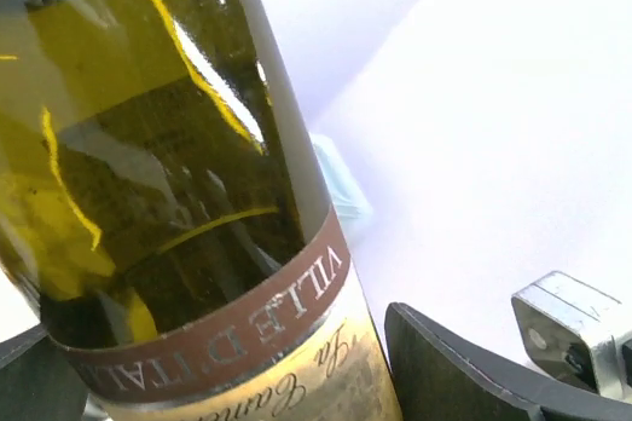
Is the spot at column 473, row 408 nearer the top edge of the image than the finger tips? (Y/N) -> N
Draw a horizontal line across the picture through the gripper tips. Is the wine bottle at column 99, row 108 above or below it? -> above
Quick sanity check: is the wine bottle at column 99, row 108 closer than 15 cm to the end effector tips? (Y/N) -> Y
